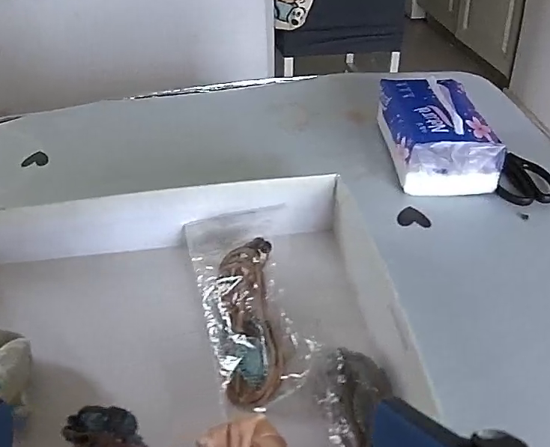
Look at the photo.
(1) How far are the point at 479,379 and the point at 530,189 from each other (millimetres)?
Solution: 205
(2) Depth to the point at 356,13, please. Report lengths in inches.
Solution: 56.9
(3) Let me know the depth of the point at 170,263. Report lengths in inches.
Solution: 15.5
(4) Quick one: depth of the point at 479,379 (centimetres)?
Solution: 32.4
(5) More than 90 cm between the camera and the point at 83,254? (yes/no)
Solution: no
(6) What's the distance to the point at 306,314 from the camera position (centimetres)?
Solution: 36.0
